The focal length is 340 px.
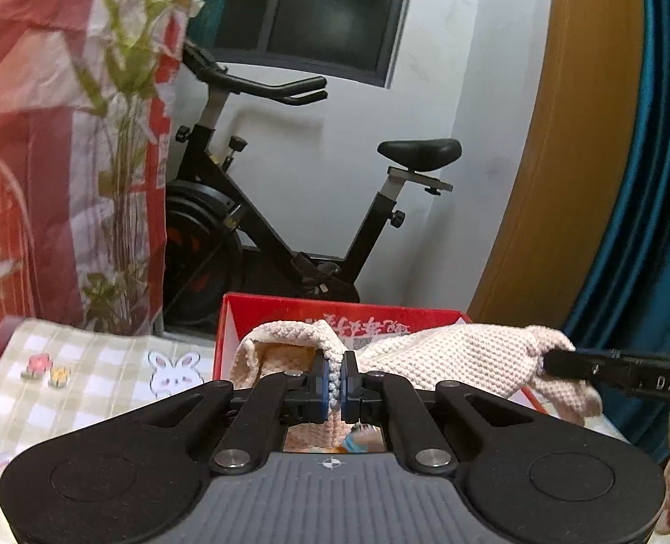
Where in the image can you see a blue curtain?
(649, 197)

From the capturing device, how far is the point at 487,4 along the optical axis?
0.858 m

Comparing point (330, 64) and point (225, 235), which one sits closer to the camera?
point (225, 235)

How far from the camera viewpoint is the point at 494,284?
2.465 feet

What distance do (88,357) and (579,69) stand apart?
1072mm

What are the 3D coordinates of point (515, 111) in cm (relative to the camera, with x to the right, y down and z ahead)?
(48.4, -43.2, 75.2)

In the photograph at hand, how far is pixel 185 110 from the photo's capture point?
38.58 inches

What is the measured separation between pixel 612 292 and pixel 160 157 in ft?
4.147

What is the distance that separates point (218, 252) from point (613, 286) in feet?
3.866

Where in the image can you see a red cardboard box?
[265,315]

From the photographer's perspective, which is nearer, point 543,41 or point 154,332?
point 543,41

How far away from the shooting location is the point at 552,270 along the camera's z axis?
28.68 inches

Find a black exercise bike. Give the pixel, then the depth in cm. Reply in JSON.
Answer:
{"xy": [256, 220], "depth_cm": 101.2}

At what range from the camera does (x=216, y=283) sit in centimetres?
107.5

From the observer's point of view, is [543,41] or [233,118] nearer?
[543,41]

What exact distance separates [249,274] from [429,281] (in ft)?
2.104

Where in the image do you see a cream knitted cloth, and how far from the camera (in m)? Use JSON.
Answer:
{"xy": [434, 356], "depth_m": 0.180}

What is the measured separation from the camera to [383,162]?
4.008 feet

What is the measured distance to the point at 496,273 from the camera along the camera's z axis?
2.451 feet

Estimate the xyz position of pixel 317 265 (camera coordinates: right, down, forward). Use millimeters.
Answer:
(-49, -19, 945)

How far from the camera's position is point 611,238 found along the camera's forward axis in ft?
2.166
